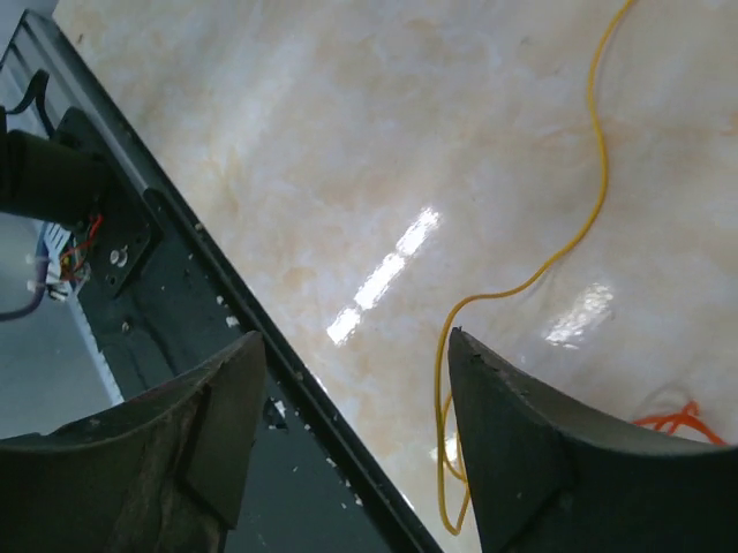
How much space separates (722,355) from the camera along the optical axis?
0.16m

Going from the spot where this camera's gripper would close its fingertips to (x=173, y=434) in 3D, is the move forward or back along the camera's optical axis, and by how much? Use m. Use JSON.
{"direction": "back", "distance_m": 0.073}

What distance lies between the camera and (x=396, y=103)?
24.1 cm

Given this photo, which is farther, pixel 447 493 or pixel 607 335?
pixel 447 493

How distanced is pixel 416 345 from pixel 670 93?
14.8 centimetres

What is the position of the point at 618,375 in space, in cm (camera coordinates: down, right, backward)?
(3.7, 9.7, -17.3)

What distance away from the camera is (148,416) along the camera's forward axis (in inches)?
3.09

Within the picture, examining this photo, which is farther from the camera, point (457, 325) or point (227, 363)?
point (457, 325)

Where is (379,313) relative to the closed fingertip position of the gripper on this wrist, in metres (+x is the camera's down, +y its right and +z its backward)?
(-0.003, 0.009, -0.082)

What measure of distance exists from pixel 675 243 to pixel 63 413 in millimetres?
441

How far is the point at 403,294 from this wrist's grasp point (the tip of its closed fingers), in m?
0.08

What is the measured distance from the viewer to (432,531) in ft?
0.67

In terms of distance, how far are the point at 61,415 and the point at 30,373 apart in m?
0.07

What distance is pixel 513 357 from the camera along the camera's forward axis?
194 millimetres

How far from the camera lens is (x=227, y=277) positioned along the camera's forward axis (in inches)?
11.55

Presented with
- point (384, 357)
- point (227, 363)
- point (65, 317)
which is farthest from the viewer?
point (65, 317)

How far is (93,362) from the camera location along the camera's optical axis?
0.36 m

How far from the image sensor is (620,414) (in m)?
0.17

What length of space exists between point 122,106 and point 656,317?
1.378 feet

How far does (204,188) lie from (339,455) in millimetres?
202

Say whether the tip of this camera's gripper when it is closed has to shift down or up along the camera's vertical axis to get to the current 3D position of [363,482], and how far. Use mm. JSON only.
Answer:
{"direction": "down", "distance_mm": 81}

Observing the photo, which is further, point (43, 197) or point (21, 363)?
point (21, 363)

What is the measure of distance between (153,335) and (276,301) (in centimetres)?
11.0

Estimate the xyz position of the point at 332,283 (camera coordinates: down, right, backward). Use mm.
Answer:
(2, -20, -249)

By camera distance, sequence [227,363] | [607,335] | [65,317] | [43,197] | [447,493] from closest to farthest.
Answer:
[227,363]
[607,335]
[447,493]
[43,197]
[65,317]

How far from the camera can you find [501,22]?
215mm

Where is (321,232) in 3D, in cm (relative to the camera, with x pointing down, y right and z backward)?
(-2.7, -2.7, -25.7)
